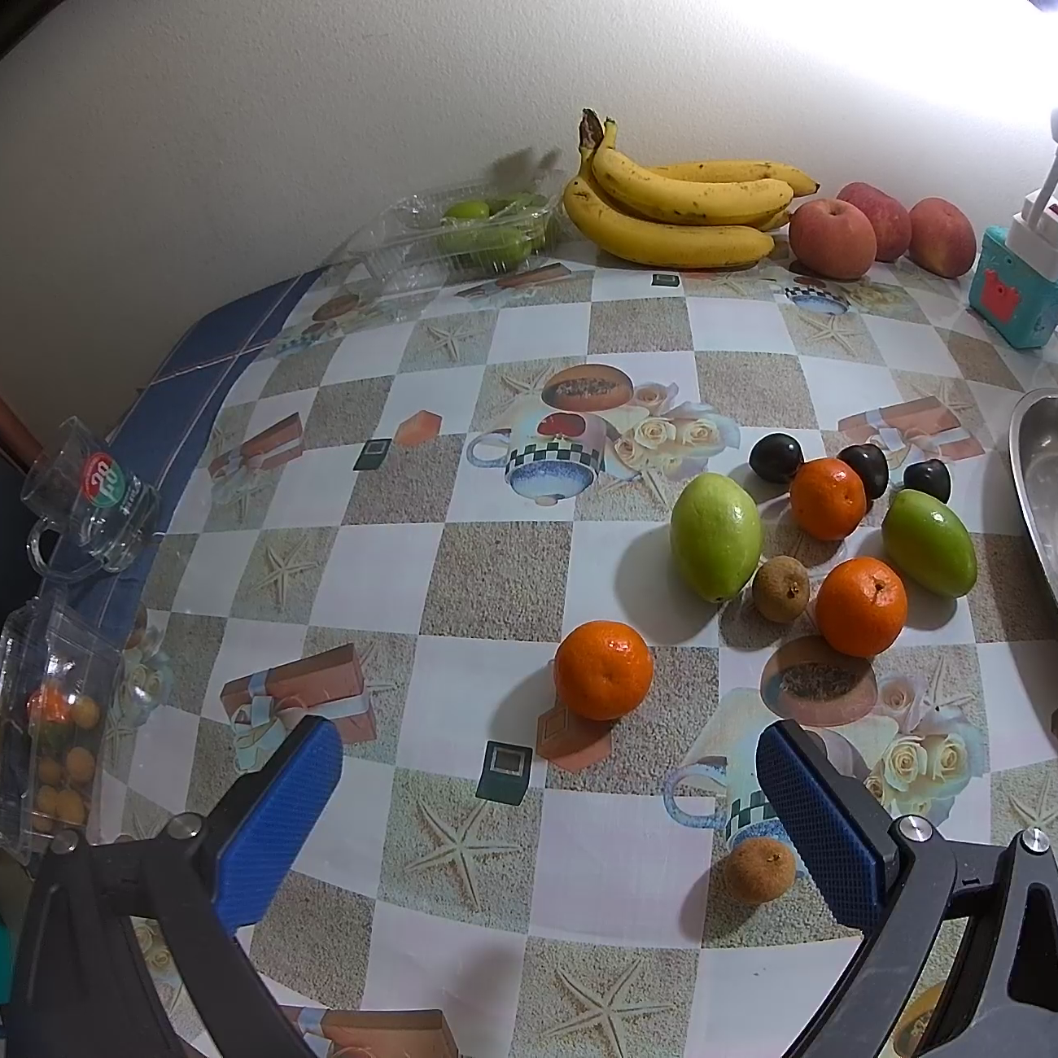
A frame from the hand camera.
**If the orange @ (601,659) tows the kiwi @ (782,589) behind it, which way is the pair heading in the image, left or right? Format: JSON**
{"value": "left"}

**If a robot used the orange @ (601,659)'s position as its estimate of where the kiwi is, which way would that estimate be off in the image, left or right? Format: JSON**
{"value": "left"}

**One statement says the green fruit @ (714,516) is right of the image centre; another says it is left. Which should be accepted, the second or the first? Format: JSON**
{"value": "the first"}

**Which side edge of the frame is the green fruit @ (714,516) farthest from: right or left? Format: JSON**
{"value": "left"}

